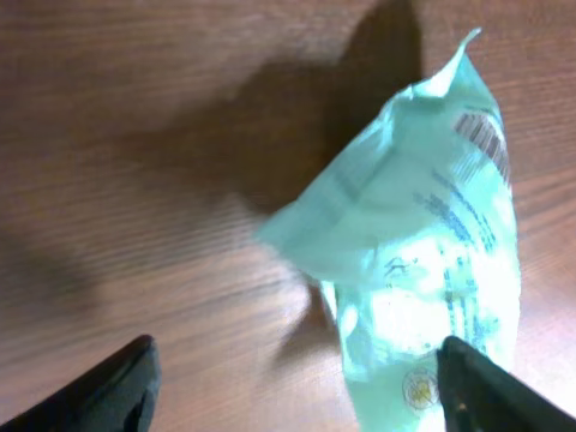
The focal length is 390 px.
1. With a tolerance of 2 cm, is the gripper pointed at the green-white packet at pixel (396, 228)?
no
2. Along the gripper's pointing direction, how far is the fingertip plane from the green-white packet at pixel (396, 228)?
The green-white packet at pixel (396, 228) is 1.5 cm ahead.
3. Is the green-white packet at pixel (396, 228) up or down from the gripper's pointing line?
For pointing at the green-white packet at pixel (396, 228), the required vertical shift in the gripper's own frame is up.
